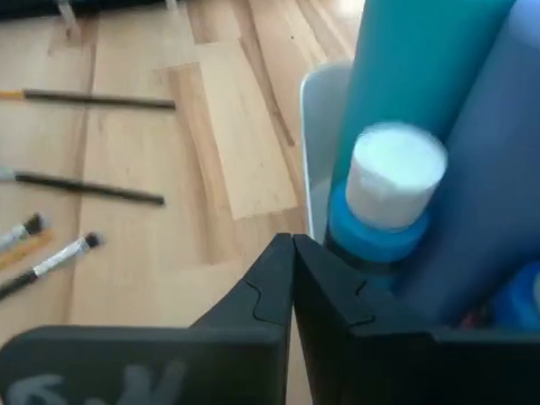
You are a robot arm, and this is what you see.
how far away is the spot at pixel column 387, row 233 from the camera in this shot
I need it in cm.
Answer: Depth: 11.0 centimeters.
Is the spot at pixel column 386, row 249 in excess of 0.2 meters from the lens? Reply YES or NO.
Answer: NO
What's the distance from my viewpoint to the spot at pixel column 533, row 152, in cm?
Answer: Roughly 9.2 centimeters.
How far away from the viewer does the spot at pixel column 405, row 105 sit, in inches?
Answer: The spot at pixel column 405, row 105 sits about 4.4 inches away.
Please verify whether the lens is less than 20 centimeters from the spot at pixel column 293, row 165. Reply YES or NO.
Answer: NO
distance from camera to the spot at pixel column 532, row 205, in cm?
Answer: Close to 10.1 centimeters.
